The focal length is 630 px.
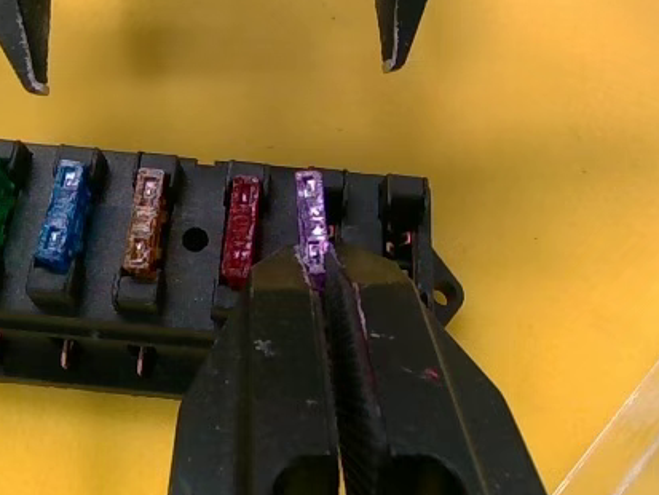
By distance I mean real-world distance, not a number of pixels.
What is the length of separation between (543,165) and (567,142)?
0.41 inches

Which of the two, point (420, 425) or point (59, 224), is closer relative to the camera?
point (420, 425)

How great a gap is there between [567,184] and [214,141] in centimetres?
9.1

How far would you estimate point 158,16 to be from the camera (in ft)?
0.542

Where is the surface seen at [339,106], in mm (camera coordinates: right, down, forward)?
(2, -37, 163)

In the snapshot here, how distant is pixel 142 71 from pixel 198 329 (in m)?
0.083

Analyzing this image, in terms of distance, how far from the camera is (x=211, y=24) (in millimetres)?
167

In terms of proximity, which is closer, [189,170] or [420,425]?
[420,425]

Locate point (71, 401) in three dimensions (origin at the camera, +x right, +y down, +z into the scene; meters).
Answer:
(-0.055, 0.033, 0.129)

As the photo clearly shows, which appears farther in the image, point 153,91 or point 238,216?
point 153,91

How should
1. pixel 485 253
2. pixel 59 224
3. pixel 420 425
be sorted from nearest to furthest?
pixel 420 425, pixel 59 224, pixel 485 253

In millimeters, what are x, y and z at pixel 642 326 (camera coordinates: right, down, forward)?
(72, 18, 153)

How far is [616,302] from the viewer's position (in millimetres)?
154

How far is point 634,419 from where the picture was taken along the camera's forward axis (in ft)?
0.471

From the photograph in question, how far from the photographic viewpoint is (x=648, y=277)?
158 mm

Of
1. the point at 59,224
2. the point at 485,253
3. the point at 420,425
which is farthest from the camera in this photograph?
the point at 485,253

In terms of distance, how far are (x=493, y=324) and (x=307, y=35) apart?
90 millimetres

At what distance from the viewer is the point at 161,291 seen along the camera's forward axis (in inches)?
4.36

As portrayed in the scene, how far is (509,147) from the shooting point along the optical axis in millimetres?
165

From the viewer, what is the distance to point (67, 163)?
0.366 feet

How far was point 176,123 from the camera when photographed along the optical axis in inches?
6.09

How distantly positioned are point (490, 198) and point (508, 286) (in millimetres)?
23

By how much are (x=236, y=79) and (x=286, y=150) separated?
0.083 ft
